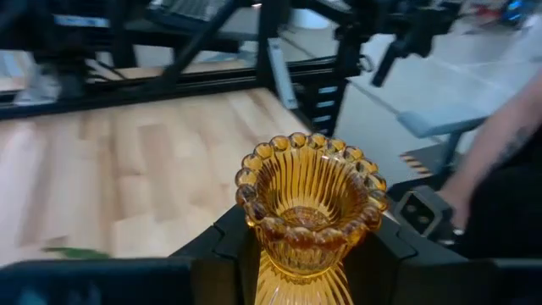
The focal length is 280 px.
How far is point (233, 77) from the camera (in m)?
0.628
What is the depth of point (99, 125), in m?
0.452
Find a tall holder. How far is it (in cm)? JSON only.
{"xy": [311, 197], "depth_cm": 9.1}
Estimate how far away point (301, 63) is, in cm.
72.7
